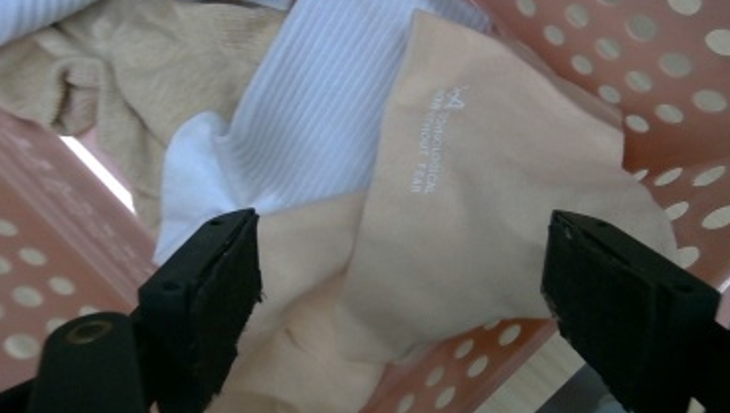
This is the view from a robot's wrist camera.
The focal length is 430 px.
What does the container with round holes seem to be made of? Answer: It seems to be made of plastic.
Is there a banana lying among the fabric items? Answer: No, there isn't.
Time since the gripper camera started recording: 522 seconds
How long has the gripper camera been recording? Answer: It has been recording for 522 seconds.
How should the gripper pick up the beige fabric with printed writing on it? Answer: Pinch a fold of the cloth gently and lift it slowly so it doesn't drag other items along.
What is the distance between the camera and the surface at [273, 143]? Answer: 150 millimetres.
